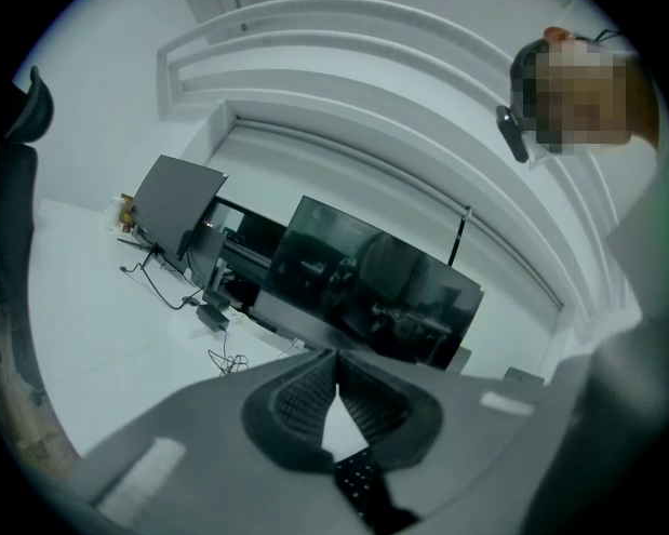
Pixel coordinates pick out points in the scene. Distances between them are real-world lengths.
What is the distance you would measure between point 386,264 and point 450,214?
0.825m

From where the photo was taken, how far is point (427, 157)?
0.696 metres

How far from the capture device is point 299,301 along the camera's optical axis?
41.8 centimetres

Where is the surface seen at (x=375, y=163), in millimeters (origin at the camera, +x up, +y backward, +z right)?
(623, -868, 246)

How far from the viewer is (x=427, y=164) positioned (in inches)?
29.16

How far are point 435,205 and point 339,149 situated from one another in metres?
0.679

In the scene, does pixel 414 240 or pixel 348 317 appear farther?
pixel 414 240

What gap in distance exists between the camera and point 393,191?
2.893ft

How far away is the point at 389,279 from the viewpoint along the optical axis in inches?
16.32

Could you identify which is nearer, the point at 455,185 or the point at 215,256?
the point at 215,256

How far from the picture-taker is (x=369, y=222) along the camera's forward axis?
0.865 m

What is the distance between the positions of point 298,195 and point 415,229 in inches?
27.47

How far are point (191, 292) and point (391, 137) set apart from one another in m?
1.157

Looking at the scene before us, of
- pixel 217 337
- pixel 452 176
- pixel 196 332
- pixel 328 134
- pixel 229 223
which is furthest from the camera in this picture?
pixel 229 223

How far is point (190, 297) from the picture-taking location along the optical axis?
46.3 centimetres

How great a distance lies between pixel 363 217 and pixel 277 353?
30.01 inches

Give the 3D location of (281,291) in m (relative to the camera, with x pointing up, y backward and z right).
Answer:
(-0.063, -0.420, -0.141)

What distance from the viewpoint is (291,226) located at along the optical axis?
42.3cm

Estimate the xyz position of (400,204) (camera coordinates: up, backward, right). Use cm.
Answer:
(36.6, -87.7, 38.3)

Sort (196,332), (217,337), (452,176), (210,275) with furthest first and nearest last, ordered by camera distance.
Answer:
(452,176), (210,275), (217,337), (196,332)

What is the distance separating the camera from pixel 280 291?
0.420 meters

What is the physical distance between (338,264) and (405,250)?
0.184m

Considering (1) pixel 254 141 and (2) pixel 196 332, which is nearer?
(2) pixel 196 332
